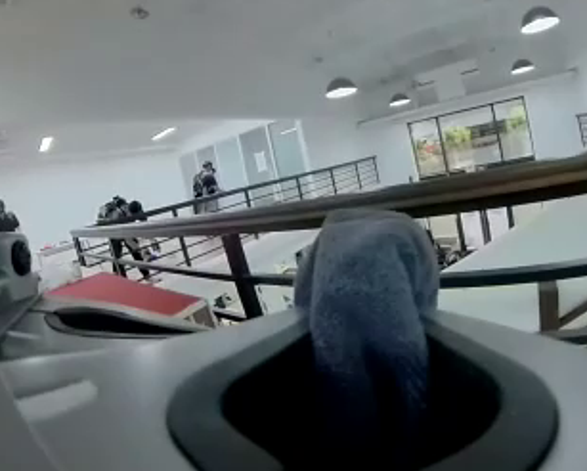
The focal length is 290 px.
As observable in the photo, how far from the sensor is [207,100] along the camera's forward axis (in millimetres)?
4314

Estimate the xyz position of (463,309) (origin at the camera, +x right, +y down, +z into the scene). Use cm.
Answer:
(130.5, 64.7, 207.0)

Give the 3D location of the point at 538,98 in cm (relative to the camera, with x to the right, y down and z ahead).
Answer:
(606.4, -325.5, 499.5)

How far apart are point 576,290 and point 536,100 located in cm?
662.1

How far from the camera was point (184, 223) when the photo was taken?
1.190 metres

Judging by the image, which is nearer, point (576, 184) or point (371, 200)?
point (576, 184)

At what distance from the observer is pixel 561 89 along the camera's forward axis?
449.7 cm

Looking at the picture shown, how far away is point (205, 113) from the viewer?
4.417 metres

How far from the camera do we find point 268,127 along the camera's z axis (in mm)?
6607

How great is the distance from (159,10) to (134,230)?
2469 mm

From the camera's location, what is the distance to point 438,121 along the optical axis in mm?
6991

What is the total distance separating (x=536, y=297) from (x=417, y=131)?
23.071ft

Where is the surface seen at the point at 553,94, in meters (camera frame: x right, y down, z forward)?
(6.353, -3.278, 4.692)

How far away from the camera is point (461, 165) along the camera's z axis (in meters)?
6.989

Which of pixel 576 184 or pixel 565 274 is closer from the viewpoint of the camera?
pixel 576 184

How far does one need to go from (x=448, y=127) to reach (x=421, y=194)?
802.0cm

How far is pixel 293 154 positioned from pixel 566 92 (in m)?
7.082

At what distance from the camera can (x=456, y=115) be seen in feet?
21.771

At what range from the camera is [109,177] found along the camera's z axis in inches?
277.34

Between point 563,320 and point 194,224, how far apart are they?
94.25 inches
